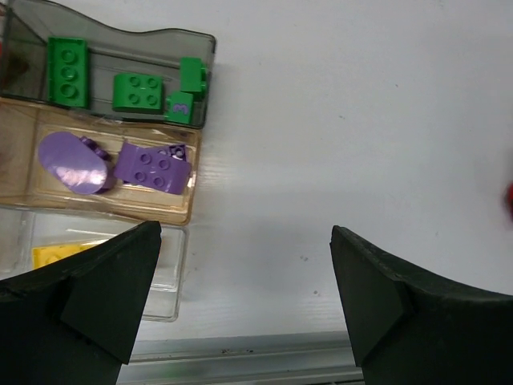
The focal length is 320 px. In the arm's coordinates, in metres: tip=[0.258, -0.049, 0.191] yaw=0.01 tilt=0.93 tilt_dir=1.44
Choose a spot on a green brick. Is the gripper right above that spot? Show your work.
Green brick: at (138, 91)
Spot straight below the gripper: (220, 216)
Gap right in the image ≈ -0.080 m
Gap up in the image ≈ 0.118 m
Image right, in the arm's axes = (cos(yaw), sin(yaw)) = (cos(0.01), sin(0.01)) = (1.000, 0.010)
Image up, in the arm's axes = (-sin(yaw), cos(yaw)) = (-0.010, 1.000)
Move = gap right · image right + gap up · image up = -0.080 · (1.000, 0.010) + 0.118 · (-0.010, 1.000) = (-0.081, 0.117) m
Goal = tip + move = (0.258, -0.049) + (-0.081, 0.117) = (0.177, 0.068) m
Distance to move = √((-0.081)² + 0.117²) = 0.142 m
Lined up (within 0.02 m)? 0.142 ≥ 0.02, so no
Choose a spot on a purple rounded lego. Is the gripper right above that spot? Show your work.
Purple rounded lego: at (72, 158)
Spot straight below the gripper: (220, 216)
Gap right in the image ≈ -0.131 m
Gap up in the image ≈ 0.052 m
Image right, in the arm's axes = (cos(yaw), sin(yaw)) = (cos(0.01), sin(0.01)) = (1.000, 0.010)
Image up, in the arm's axes = (-sin(yaw), cos(yaw)) = (-0.010, 1.000)
Move = gap right · image right + gap up · image up = -0.131 · (1.000, 0.010) + 0.052 · (-0.010, 1.000) = (-0.132, 0.051) m
Goal = tip + move = (0.258, -0.049) + (-0.132, 0.051) = (0.126, 0.002) m
Distance to move = √((-0.132)² + 0.051²) = 0.142 m
Lined up (within 0.02 m)? 0.142 ≥ 0.02, so no
